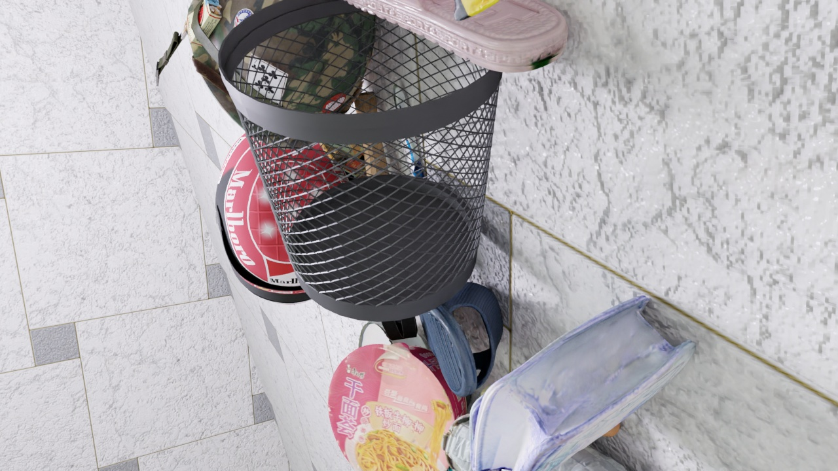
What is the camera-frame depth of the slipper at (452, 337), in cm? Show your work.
Edge pixels: (427, 311), (471, 394)
Real span across the view ≈ 10.3 cm
Apparent span = √((471 - 427)² + (394 - 311)²) = 94 px
Focal length ≈ 600 px
Depth = focal length × real span / apparent span = 600 × 10.3 / 94 = 65.7 cm
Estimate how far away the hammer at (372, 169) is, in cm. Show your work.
Edge pixels: (358, 95), (402, 339)
Real span across the view ≈ 30.6 cm
Apparent span = √((402 - 358)² + (339 - 95)²) = 248 px
Depth = focal length × real span / apparent span = 600 × 30.6 / 248 = 74.0 cm
